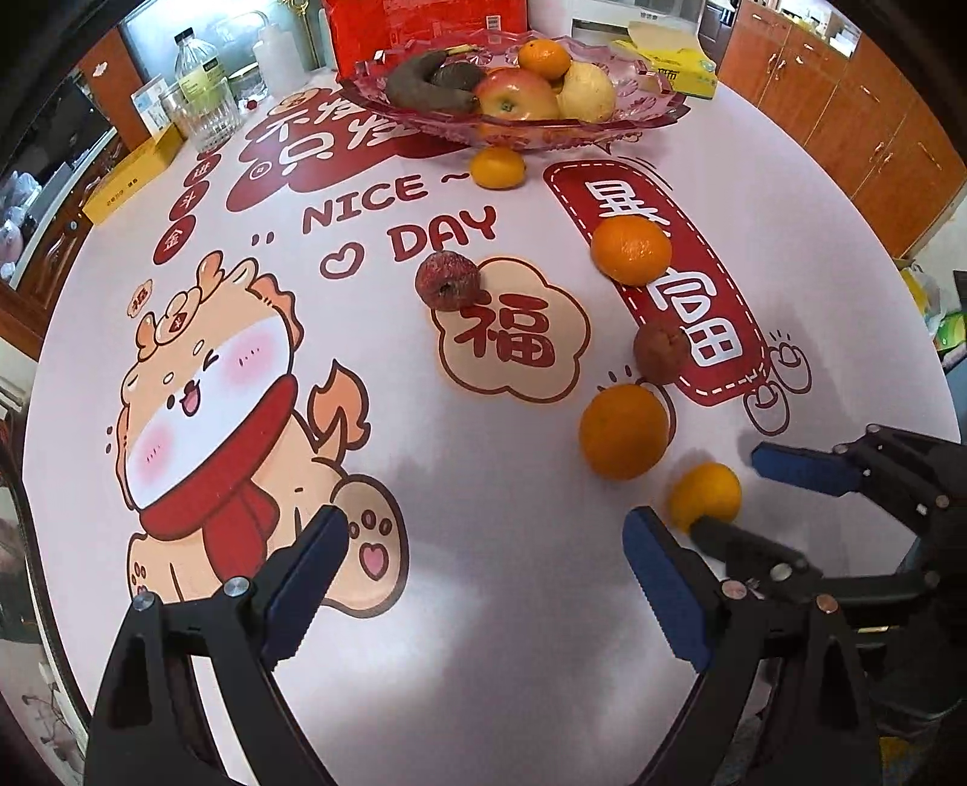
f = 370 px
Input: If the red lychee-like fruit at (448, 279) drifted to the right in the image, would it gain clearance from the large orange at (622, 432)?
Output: no
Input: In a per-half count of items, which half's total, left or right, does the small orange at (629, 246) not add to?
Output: left
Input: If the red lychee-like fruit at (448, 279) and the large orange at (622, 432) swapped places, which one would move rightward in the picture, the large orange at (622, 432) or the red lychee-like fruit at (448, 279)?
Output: the red lychee-like fruit
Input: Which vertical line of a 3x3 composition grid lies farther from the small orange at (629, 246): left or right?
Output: left
